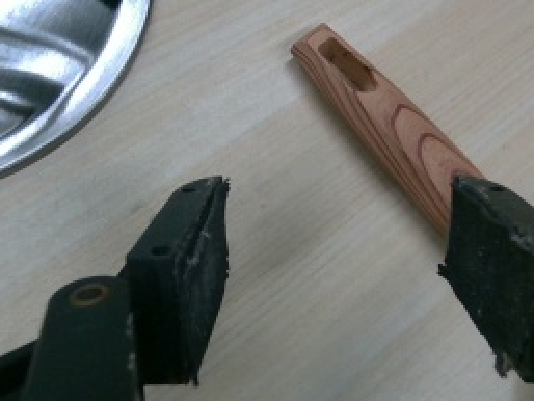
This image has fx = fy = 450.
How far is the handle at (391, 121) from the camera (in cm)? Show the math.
Physical span: about 2.1 cm
Edges: (365, 144), (413, 104)
Span in the image = sqrt((413 - 365)^2 + (144 - 104)^2) = 62 px
Distance = focal length * physical span / span in the image = 450 * 2.1 / 62 = 15.2 cm
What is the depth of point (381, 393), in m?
0.141
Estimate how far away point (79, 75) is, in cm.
14.0
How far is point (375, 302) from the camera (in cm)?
14.6
